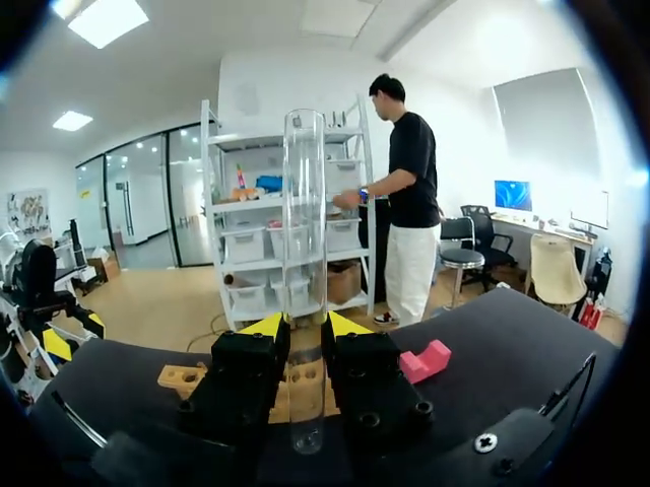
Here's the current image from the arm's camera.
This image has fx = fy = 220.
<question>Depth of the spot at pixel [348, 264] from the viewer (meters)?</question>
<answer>1.713 meters</answer>
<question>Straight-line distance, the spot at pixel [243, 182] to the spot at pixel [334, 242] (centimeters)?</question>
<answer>86.7 centimeters</answer>
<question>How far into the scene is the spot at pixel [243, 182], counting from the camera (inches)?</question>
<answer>64.1 inches</answer>
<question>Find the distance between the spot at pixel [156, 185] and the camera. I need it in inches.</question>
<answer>119.2 inches</answer>
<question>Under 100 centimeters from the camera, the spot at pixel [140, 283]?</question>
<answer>no</answer>
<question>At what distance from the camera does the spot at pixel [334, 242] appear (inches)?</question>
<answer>60.8 inches</answer>
